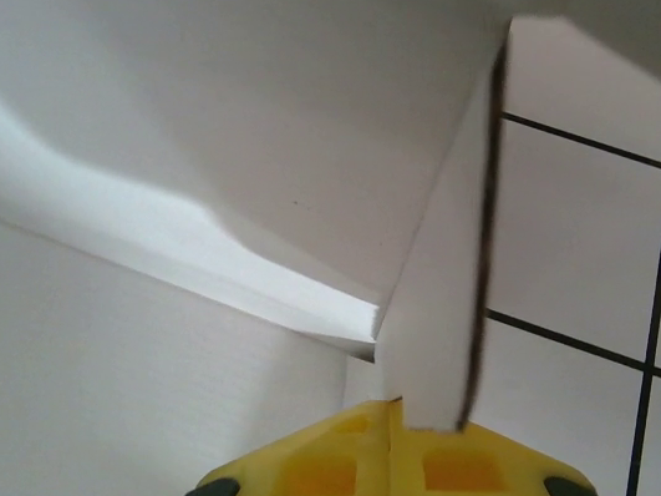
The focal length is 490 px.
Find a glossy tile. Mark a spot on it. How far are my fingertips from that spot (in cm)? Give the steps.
Where the fingertips would meet: pixel (387, 427), depth ≈ 9.3 cm
Glossy tile: pixel (580, 214), depth ≈ 22.6 cm
Ahead = object depth - fingertip depth = 22.6 - 9.3 = 13.3 cm
Right of the fingertips ≈ 9.2 cm
Down from the fingertips ≈ -4.9 cm
Straight-line distance = √(ahead² + right² + down²) = √(13.3² + 9.2² + (-4.9)²) = 16.9 cm
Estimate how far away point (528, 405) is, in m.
0.19
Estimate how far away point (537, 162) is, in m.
0.23
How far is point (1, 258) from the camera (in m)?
0.21
